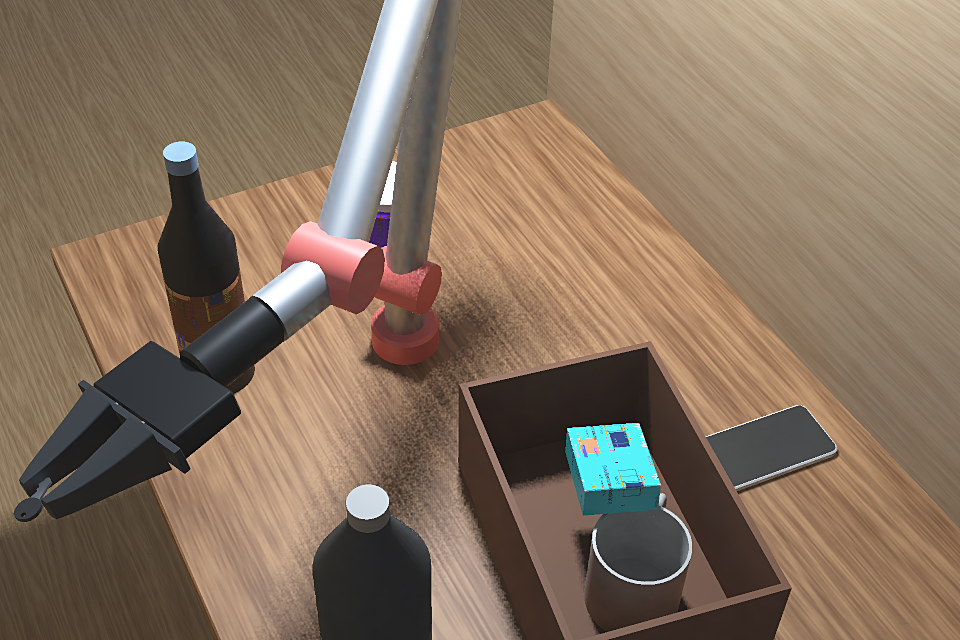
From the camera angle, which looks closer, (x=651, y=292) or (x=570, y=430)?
(x=570, y=430)

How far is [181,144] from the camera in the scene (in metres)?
1.186

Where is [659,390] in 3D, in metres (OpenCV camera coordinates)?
(0.177, 0.070, 1.259)

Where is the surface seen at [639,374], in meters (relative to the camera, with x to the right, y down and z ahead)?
(0.162, 0.055, 1.293)

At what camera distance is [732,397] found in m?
1.381

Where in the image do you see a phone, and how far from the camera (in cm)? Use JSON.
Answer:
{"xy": [771, 446], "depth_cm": 132.4}

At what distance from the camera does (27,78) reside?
9.254ft

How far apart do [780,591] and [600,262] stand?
55.7 cm

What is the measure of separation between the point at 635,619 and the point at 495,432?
0.244m

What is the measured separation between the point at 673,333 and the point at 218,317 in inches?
20.09

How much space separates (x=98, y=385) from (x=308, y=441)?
15.81 inches

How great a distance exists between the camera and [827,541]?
1.251 metres

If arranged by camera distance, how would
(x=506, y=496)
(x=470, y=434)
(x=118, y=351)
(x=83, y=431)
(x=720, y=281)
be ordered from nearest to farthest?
(x=83, y=431)
(x=506, y=496)
(x=470, y=434)
(x=118, y=351)
(x=720, y=281)

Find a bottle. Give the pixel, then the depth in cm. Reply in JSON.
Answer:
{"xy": [197, 256], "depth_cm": 122.9}

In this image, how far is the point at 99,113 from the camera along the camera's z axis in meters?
2.736

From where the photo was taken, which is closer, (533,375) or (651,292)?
(533,375)

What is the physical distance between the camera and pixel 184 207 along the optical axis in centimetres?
120.6

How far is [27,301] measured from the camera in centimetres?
233.0

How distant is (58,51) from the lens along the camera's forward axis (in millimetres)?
2897
